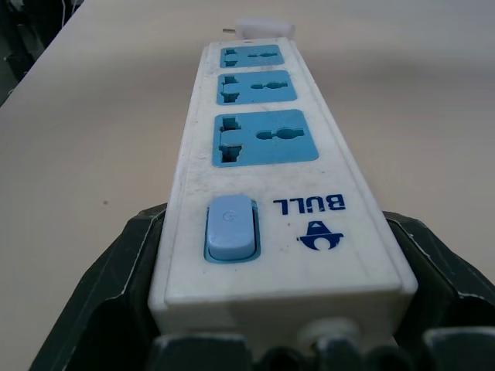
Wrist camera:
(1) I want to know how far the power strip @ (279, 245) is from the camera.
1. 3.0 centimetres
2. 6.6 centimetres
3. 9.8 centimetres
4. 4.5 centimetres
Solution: 2
